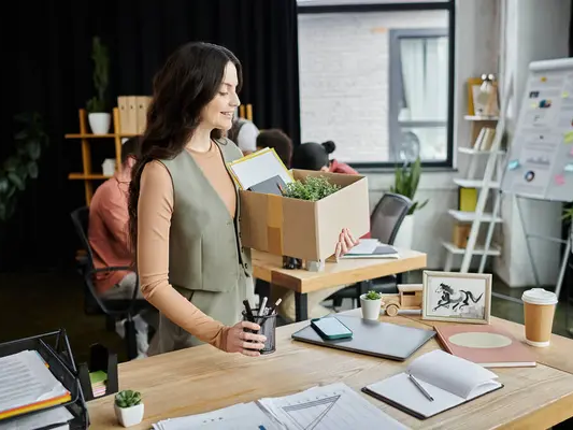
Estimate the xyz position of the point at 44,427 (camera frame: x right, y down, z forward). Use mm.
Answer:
(-394, 346, 1057)

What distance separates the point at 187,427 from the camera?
1200 millimetres

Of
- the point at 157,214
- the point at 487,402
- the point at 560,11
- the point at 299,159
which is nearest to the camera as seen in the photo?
the point at 487,402

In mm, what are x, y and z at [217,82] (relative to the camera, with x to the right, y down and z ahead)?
(-167, -322, 1581)

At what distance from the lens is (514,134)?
4.45 metres

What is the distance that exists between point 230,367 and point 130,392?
12.3 inches

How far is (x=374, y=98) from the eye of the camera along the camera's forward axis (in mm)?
5677

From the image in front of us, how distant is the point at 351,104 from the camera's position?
5692mm

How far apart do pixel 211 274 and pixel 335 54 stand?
429 cm

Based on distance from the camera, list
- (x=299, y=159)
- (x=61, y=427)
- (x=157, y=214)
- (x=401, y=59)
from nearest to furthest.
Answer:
(x=61, y=427), (x=157, y=214), (x=299, y=159), (x=401, y=59)

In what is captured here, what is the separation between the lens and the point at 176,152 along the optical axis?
1610mm

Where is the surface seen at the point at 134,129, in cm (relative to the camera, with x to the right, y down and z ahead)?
(-123, -69, 528)

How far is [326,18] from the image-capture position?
18.3 feet

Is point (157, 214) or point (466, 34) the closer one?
point (157, 214)

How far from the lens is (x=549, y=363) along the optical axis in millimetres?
1477

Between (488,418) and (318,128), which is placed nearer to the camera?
(488,418)

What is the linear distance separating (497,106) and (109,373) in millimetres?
4382

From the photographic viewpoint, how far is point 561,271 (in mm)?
4018

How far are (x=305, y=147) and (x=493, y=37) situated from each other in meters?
2.68

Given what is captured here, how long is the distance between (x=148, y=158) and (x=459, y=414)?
0.91 meters

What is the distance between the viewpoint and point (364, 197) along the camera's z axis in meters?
1.70

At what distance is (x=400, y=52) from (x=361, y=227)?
168 inches

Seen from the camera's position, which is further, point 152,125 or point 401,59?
point 401,59
